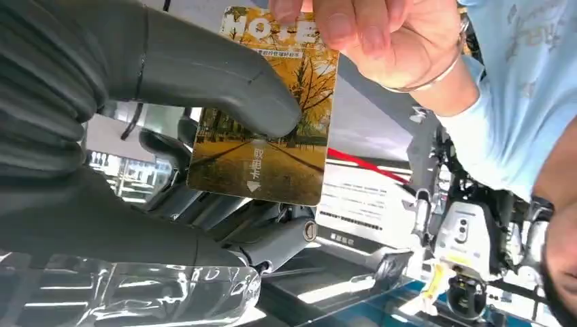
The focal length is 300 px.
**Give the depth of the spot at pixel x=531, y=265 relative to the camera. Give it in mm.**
1470 millimetres.

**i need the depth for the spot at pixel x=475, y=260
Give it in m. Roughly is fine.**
1.58 metres.

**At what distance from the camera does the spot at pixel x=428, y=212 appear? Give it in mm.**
1918 millimetres.

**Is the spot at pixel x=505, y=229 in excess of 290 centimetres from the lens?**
No.

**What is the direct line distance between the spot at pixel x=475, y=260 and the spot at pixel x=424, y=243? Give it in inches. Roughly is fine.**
13 inches.

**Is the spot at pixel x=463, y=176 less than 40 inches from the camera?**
No.

